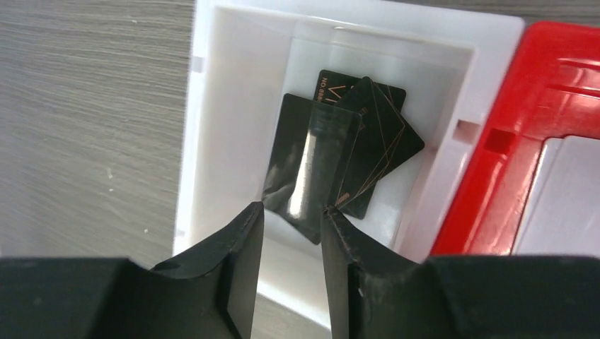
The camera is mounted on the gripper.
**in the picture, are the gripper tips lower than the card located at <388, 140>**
Yes.

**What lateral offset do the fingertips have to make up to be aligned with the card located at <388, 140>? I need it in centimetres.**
5.9 cm right to line up with the card located at <388, 140>.

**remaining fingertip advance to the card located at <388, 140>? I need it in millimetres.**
50 mm in the pointing direction.

